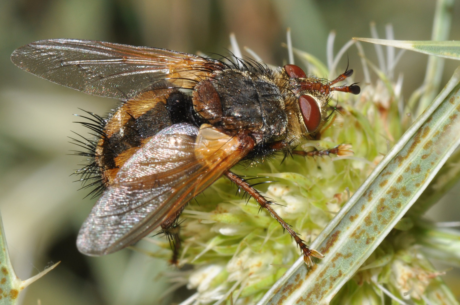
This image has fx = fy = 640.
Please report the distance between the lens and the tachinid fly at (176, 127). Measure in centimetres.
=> 2.9 cm.
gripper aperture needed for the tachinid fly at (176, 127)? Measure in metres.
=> 0.009 m.
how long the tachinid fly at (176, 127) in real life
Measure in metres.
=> 0.016 m.
